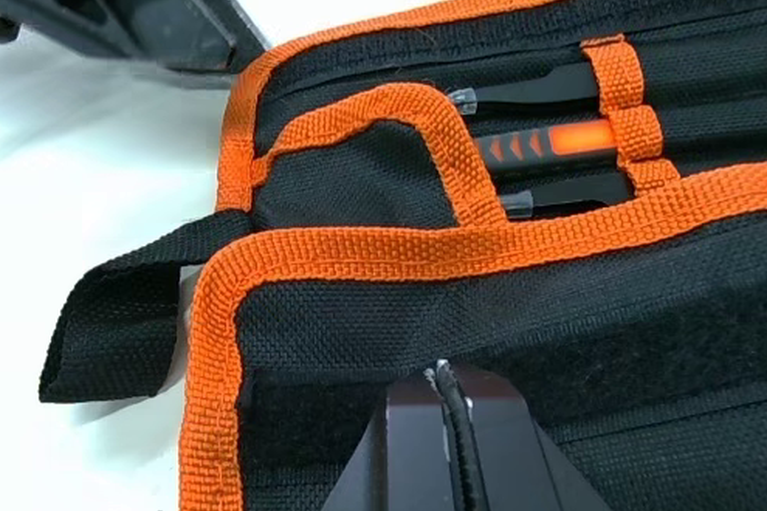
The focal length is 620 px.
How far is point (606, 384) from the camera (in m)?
0.10
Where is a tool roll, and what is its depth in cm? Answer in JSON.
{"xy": [588, 188], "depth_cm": 13.1}
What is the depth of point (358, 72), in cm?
15.1
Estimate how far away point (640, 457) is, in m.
0.09
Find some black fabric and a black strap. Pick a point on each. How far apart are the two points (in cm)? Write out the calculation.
Black fabric: pixel (381, 172), depth ≈ 13.7 cm
Black strap: pixel (112, 342), depth ≈ 12.1 cm
Gap in the image plane ≈ 6.6 cm
Depth gap = 13.7 - 12.1 = 1.6 cm
Total distance = √(gap in the image plane² + depth gap²) = √(6.6² + 1.6²) = 6.8 cm
